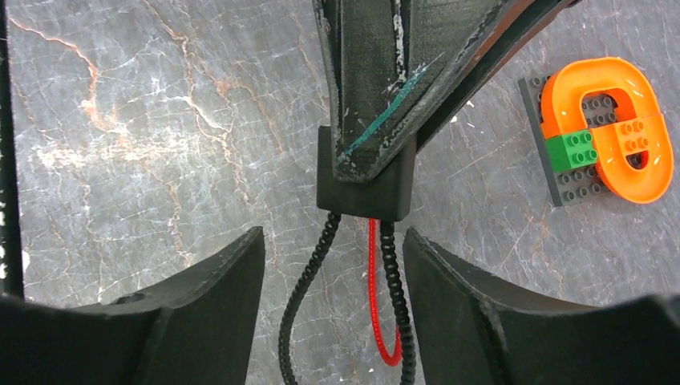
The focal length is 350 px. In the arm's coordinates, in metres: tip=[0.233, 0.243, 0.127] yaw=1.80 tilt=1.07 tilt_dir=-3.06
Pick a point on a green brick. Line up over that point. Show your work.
Green brick: at (572, 152)
Going straight down, the gripper lands at: (295, 239)
Gap right in the picture ≈ 0.240 m
Gap up in the picture ≈ 0.077 m
Picture right, in the arm's axes = (cos(yaw), sin(yaw)) = (cos(1.80), sin(1.80)) = (-0.227, 0.974)
Picture up, in the arm's axes = (-sin(yaw), cos(yaw)) = (-0.974, -0.227)
Move = gap right × picture right + gap up × picture up = 0.240 × (-0.227, 0.974) + 0.077 × (-0.974, -0.227) = (-0.129, 0.216) m
Goal = tip + move = (0.233, 0.243) + (-0.129, 0.216) = (0.104, 0.459) m
Distance to move = √((-0.129)² + 0.216²) = 0.252 m
Lined up to begin with (within 0.02 m)? 0.252 ≥ 0.02, so no
